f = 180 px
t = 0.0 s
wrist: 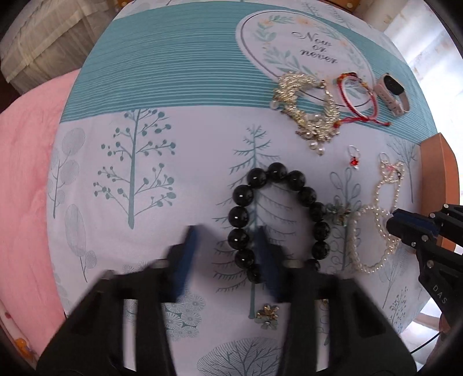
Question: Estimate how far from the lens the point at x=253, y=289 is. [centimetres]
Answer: 9.1 cm

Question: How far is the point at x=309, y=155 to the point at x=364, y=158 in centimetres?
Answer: 5.3 cm

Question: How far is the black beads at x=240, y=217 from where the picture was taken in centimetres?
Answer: 9.3 cm

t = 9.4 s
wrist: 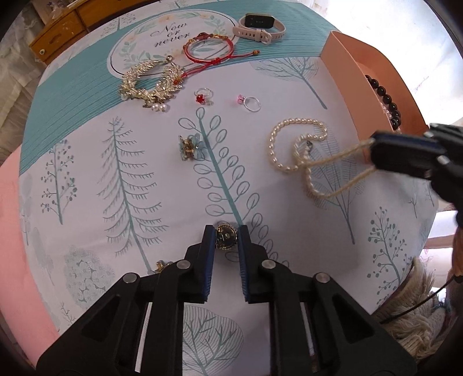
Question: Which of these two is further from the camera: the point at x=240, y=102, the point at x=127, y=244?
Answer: The point at x=240, y=102

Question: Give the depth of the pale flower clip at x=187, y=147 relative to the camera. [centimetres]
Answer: 13.6 cm

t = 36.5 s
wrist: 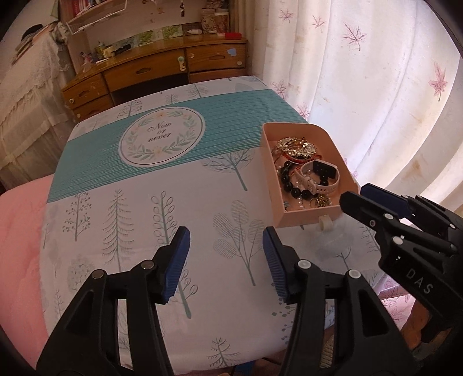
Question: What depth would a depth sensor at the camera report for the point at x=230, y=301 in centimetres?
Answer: 18.1 cm

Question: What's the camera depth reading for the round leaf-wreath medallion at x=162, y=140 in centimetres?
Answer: 34.9 cm

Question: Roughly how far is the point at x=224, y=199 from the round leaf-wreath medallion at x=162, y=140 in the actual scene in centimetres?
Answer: 19.4 cm

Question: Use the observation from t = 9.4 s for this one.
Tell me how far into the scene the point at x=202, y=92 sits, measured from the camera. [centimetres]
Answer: 15.9 cm

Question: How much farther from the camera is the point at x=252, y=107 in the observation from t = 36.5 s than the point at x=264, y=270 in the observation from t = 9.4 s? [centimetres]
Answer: 34.0 cm

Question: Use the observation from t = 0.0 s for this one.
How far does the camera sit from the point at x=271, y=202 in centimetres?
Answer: 9.9 cm

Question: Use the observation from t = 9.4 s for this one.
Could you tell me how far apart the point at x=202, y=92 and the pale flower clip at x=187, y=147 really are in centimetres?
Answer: 6.7 cm

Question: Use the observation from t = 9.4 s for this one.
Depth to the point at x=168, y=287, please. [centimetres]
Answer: 6.2 cm

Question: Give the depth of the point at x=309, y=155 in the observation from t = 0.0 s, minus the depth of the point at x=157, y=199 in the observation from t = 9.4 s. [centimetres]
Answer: -3.2 cm

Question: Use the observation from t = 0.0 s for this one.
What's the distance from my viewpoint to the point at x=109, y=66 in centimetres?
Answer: 11.8 cm

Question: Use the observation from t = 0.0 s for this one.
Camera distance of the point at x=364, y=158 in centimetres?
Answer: 10.5 cm

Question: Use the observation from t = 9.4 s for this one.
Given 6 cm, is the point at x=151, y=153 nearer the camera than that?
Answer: No

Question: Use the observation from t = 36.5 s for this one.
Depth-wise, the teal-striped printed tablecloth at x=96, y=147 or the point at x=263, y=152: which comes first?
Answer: The point at x=263, y=152

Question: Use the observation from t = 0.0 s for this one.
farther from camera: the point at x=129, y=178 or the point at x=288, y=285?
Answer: The point at x=129, y=178

